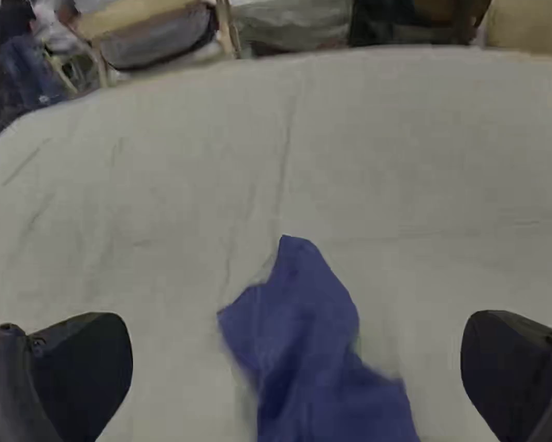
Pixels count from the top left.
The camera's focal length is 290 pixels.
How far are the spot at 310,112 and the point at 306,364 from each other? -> 35.1 centimeters
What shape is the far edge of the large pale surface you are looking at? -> Its far edge is curved, bending down towards the left.
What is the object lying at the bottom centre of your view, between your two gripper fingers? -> a blue cloth
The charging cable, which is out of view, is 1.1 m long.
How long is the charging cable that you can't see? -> 1.1 m
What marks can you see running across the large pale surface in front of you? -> It has faint creases and wrinkles running across it.
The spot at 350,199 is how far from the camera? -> 31.2 centimeters
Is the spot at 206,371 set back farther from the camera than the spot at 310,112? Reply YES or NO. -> NO
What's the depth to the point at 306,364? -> 21.6 centimeters
